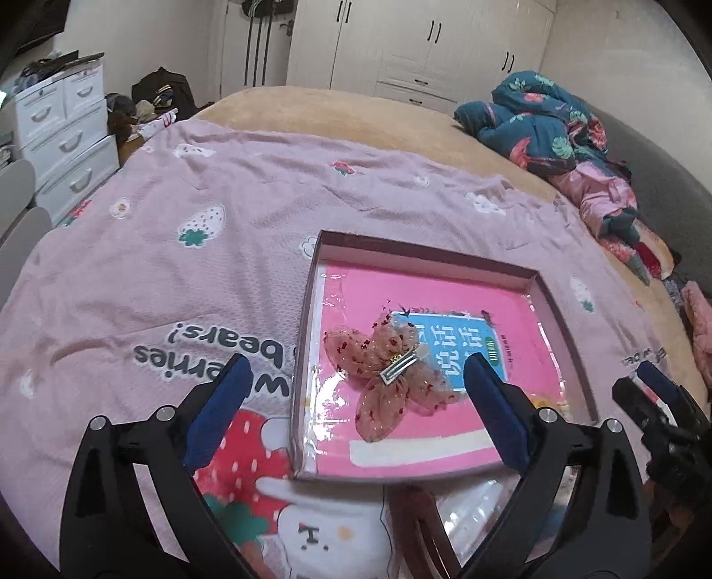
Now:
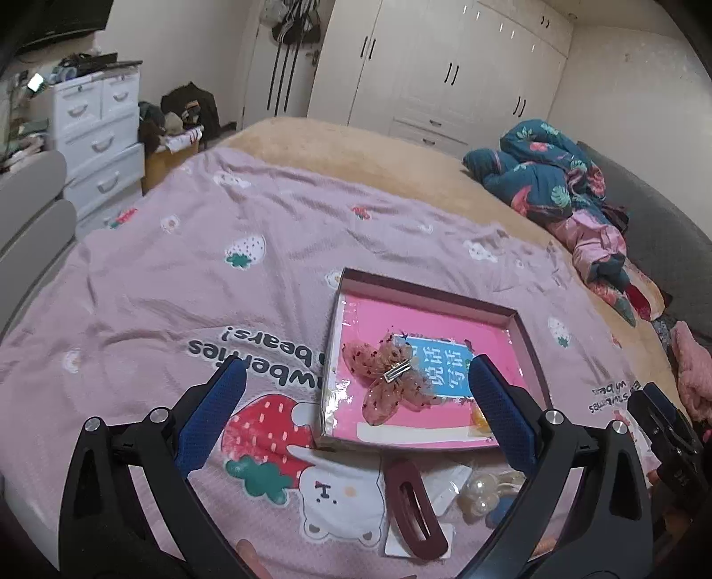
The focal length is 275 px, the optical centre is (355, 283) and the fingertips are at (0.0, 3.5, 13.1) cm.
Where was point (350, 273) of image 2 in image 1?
[329, 237]
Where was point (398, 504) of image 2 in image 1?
[409, 543]
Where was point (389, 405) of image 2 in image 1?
[391, 415]
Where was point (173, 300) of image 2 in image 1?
[119, 298]
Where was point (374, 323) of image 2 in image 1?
[365, 299]
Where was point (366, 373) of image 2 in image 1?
[356, 373]
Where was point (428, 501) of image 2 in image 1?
[446, 538]
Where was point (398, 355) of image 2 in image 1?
[398, 343]
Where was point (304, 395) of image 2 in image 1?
[276, 408]
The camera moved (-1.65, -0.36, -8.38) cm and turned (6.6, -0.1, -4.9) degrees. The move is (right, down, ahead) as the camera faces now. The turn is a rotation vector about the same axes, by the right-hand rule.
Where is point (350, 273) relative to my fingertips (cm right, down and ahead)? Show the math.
In image 1: (329, 237)
Lens distortion: small
Corrected for the turn = (329, 237) rotated by (-6.6, 0.1, 4.9) degrees = (332, 267)
Disparity in x = 332 - 350 = -18 px
Pixels from centre = 332 - 355 = -23 px
Depth = (focal length * move right - pixels from centre * move ahead) / disparity = (275 * (-1.65) - (-23) * (-8.38)) / (-18) = (-453.75 - 192.74) / (-18) = -646.49 / (-18) = 35.9 cm
Right of the camera = (x - centre x) * depth / focal length = (350 - 355) * 35.9 / 275 = -0.7 cm
Down from the camera = (y - centre y) * depth / focal length = (273 - 283) * 35.9 / 275 = -1.3 cm
Offset = (right, down, depth) - fingertips = (-0.7, -1.3, 35.9) - (0.0, 3.5, 13.1) = (-0.7, -4.8, 22.8) cm
Would the fingertips close on that exact spot? no
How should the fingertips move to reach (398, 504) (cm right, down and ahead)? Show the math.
In image 1: (409, 543)
Lens distortion: too large to triangulate
Depth by eye: about 17.7 cm
Right of the camera: about 3.7 cm
Down from the camera: about 19.0 cm
Offset = (right, down, depth) - fingertips = (3.7, 19.0, 17.7) - (0.0, 3.5, 13.1) = (3.7, 15.5, 4.6) cm
Would the fingertips close on that exact spot? no
